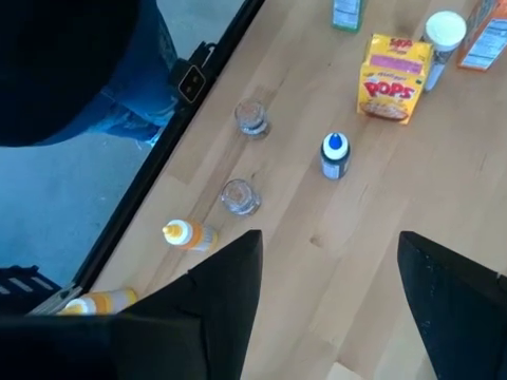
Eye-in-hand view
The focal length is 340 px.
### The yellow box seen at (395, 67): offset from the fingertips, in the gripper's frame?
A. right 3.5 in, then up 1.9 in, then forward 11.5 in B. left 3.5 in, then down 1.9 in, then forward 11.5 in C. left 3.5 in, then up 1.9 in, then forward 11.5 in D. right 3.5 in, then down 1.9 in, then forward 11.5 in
A. right 3.5 in, then up 1.9 in, then forward 11.5 in

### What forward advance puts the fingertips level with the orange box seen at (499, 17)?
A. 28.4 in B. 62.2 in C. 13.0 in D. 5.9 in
C. 13.0 in

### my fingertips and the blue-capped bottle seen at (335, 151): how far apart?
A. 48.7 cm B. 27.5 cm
B. 27.5 cm

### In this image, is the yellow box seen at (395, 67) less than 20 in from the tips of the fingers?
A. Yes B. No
A. Yes

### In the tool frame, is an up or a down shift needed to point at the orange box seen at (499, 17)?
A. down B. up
B. up

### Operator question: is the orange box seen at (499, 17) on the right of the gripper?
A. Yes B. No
A. Yes

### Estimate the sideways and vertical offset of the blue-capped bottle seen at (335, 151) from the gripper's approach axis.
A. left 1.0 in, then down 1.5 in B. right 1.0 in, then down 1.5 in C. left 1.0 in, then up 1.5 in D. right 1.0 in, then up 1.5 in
B. right 1.0 in, then down 1.5 in

